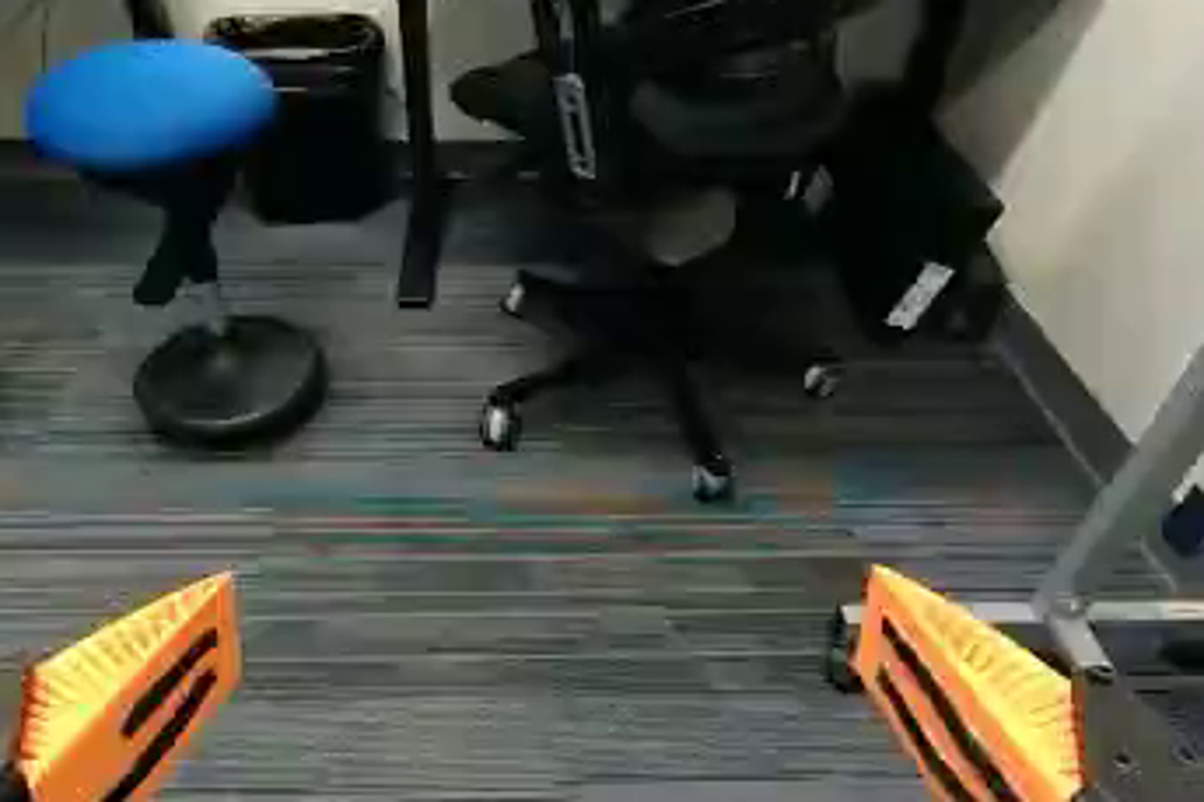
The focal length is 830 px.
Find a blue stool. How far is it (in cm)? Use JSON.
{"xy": [152, 120], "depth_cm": 104.4}
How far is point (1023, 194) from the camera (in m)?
1.61
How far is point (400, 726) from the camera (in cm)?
106.0
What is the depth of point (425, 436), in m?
1.47
